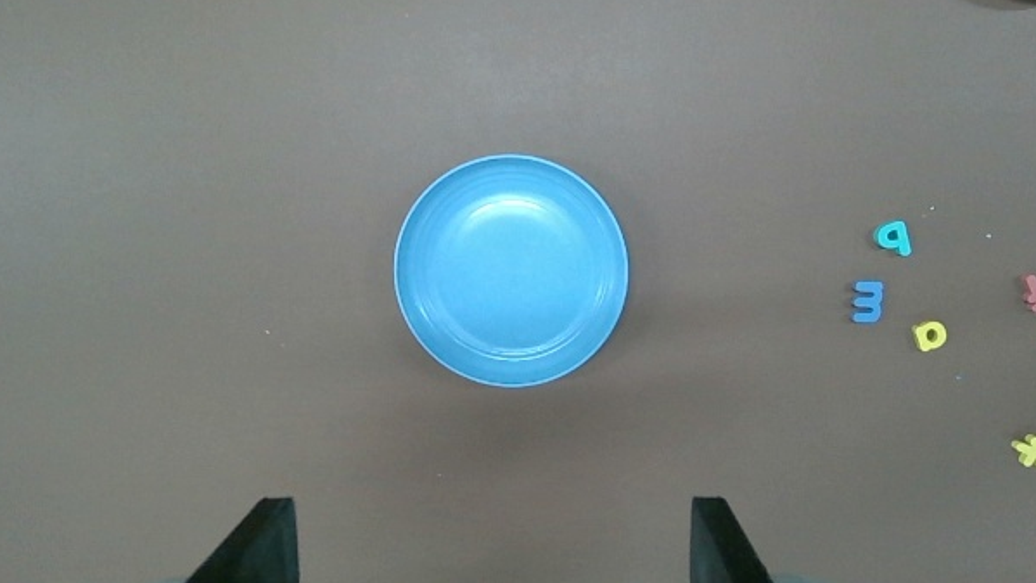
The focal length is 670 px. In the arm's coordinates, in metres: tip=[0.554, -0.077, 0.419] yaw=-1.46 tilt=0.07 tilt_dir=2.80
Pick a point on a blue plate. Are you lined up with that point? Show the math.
Blue plate: pixel (511, 262)
Where the gripper would land: (541, 258)
Gap right in the image ≈ -0.025 m
Gap up in the image ≈ -0.002 m
Image right, in the arm's axes = (cos(yaw), sin(yaw)) = (cos(-1.46), sin(-1.46)) = (0.111, -0.994)
Image up, in the arm's axes = (-sin(yaw), cos(yaw)) = (0.994, 0.111)
Move = gap right × image right + gap up × image up = -0.025 × (0.111, -0.994) + (-0.002) × (0.994, 0.111) = (-0.005, 0.025) m
Target = tip + move = (0.554, -0.077) + (-0.005, 0.025) = (0.549, -0.052) m
Length of the move = √((-0.005)² + 0.025²) = 0.025 m
Lined up (within 0.02 m)? 0.025 ≥ 0.02, so no
